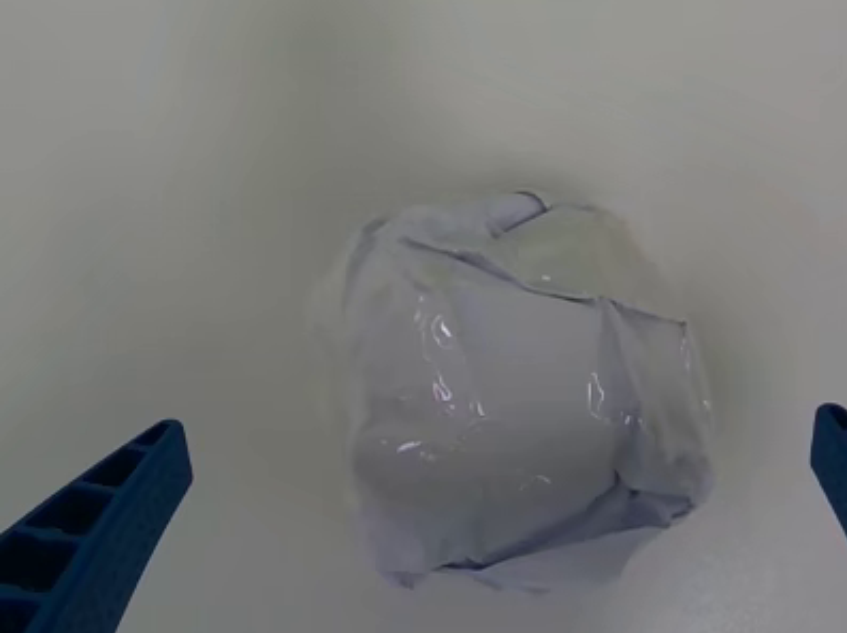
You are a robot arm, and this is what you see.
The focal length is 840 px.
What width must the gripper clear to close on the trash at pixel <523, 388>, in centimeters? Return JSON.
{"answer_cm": 6.1}
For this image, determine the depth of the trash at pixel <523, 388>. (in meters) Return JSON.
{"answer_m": 0.132}
